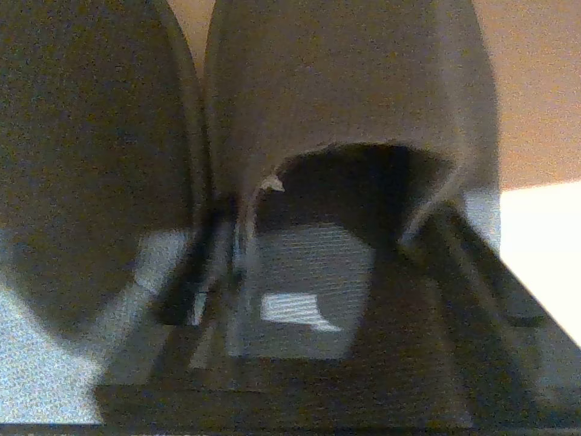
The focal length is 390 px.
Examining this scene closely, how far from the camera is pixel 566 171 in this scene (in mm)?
154

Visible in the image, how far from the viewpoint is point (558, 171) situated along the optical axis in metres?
0.15

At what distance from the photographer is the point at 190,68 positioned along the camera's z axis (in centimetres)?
11.4

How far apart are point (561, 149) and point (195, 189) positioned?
145 mm

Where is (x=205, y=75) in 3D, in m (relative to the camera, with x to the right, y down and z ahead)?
(-0.025, -0.041, 0.114)

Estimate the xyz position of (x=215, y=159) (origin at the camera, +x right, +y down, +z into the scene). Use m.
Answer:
(-0.021, -0.017, 0.112)

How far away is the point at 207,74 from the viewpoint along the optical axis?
0.11 m

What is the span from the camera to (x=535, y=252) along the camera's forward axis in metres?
0.15

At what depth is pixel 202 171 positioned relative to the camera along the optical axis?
4.46 inches

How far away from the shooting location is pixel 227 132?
109 millimetres

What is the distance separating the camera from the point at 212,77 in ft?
0.37

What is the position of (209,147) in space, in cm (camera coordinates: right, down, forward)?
(-2.3, -2.0, 11.3)

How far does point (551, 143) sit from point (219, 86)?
0.13 metres

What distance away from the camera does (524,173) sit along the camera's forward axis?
0.505 ft
